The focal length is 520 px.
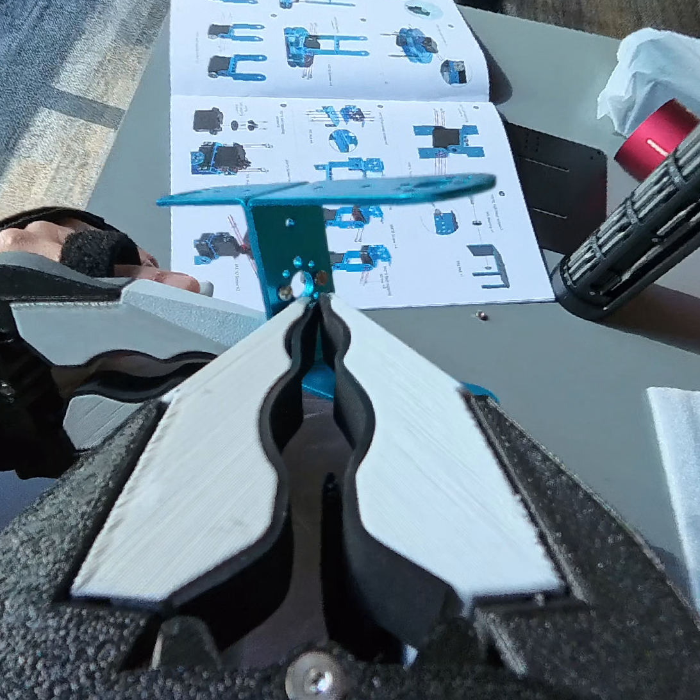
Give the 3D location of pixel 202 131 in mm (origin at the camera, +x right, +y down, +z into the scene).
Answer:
(-123, -178, 412)

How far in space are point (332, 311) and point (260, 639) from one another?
0.228 metres

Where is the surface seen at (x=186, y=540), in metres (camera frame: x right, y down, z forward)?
(-0.023, 0.026, 0.068)

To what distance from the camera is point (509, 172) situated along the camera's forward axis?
1.470ft

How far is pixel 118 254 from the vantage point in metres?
0.194

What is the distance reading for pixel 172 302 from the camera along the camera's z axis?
16.4cm

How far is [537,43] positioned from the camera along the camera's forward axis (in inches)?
21.32

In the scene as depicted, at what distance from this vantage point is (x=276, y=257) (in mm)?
144

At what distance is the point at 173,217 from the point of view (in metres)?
0.378

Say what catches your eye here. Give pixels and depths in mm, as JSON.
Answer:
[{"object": "table", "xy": [574, 356], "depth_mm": 390}]

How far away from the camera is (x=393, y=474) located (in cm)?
8.0

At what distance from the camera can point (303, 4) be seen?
1.617 ft
